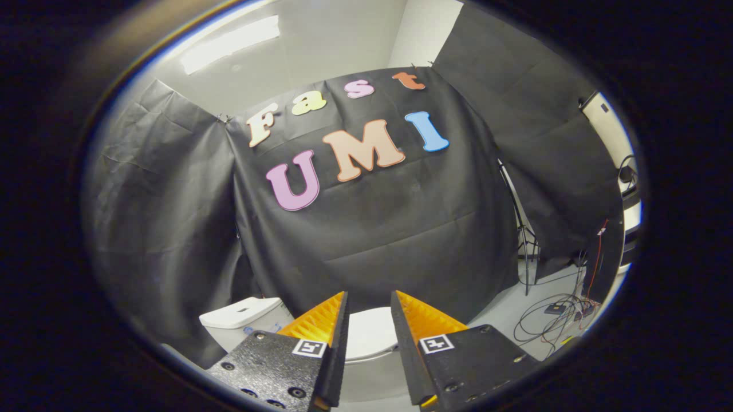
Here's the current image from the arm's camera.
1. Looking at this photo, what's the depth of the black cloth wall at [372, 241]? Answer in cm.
approx. 73.0 centimeters
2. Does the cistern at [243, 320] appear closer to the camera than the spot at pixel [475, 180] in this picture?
yes
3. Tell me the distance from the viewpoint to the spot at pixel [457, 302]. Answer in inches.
approx. 26.6 inches
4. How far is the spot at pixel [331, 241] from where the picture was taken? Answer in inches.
approx. 28.9 inches
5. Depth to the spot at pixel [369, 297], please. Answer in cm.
approx. 69.6 centimeters
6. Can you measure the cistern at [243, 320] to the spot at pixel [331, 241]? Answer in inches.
approx. 20.1 inches
